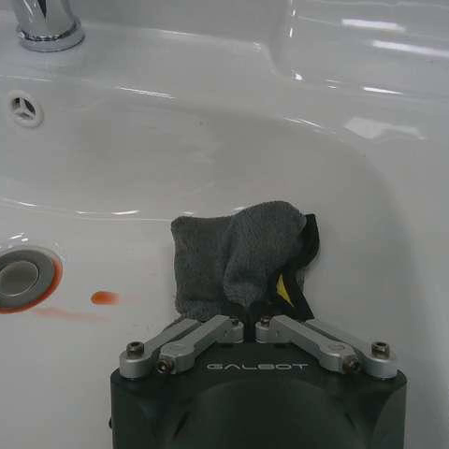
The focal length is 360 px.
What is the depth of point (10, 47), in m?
0.286
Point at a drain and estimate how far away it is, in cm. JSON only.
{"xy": [15, 278], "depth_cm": 29.7}
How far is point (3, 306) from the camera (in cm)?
28.3
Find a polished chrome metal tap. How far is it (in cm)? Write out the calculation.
Location: (46, 20)
Edge pixels: (17, 26), (80, 26)
Apparent size = 80 − 17 = 63 px
Actual size ≈ 4.6 cm
Distance = focal length × actual size ÷ apparent size = 360 × 4.6 ÷ 63 = 26.3 cm
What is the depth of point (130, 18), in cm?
30.6
